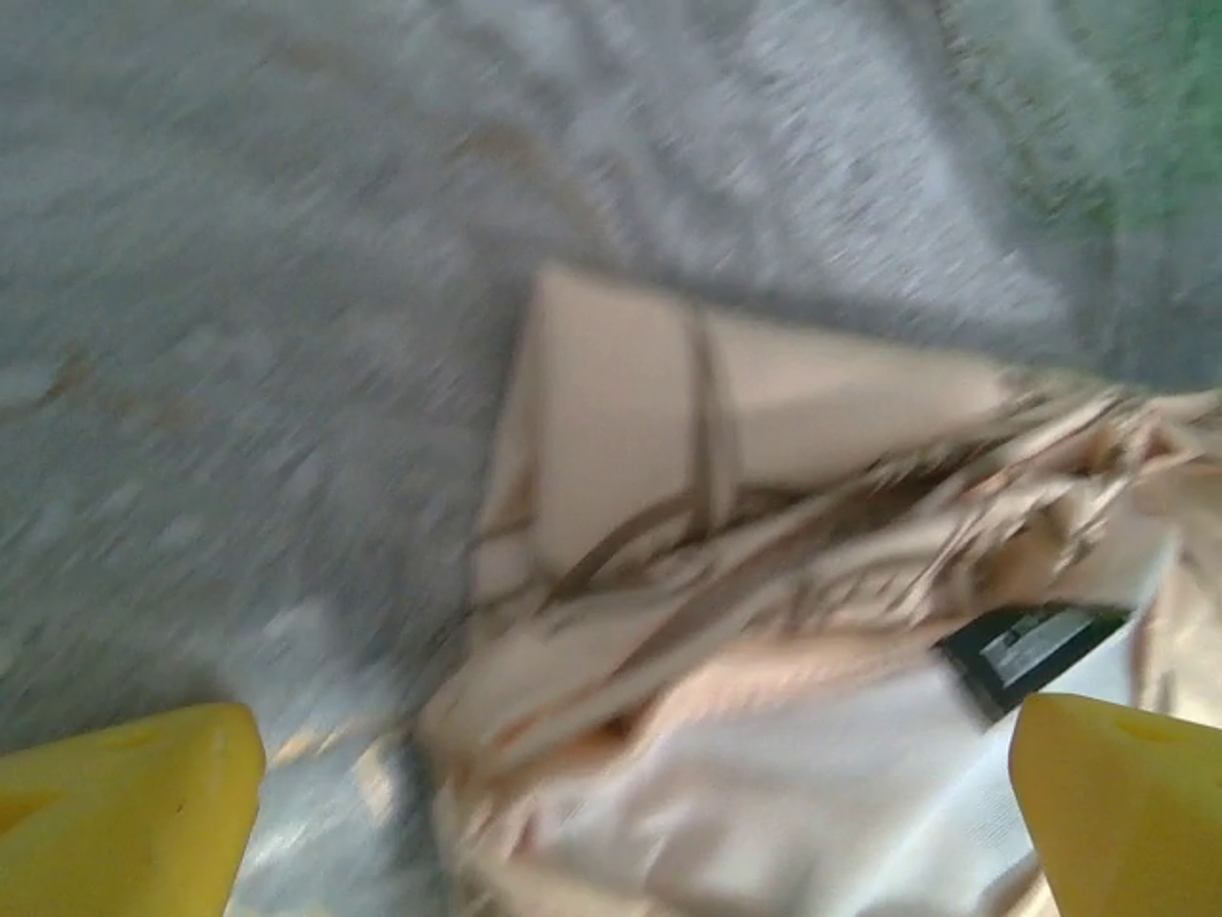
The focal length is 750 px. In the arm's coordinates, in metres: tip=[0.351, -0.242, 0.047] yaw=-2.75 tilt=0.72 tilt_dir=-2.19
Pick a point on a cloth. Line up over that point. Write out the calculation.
Cloth: pixel (701, 715)
Going straight down, the gripper lands at: (586, 713)
Error right in the image: about 0.020 m
Error up in the image: about -0.004 m
Image right, in the arm's axes = (cos(yaw), sin(yaw)) = (cos(-2.75), sin(-2.75)) = (-0.924, -0.382)
Image up, in the arm's axes = (-sin(yaw), cos(yaw)) = (0.382, -0.924)
Move = error right * image right + error up * image up = 0.020 * (-0.924, -0.382) + (-0.004) * (0.382, -0.924) = (-0.020, -0.004) m
Goal = tip + move = (0.351, -0.242) + (-0.020, -0.004) = (0.331, -0.246) m
Length of the move = sqrt((-0.020)^2 + (-0.004)^2) = 0.02040 m
Lined up before the move (within 0.02 m)? 0.02040 >= 0.02, so no
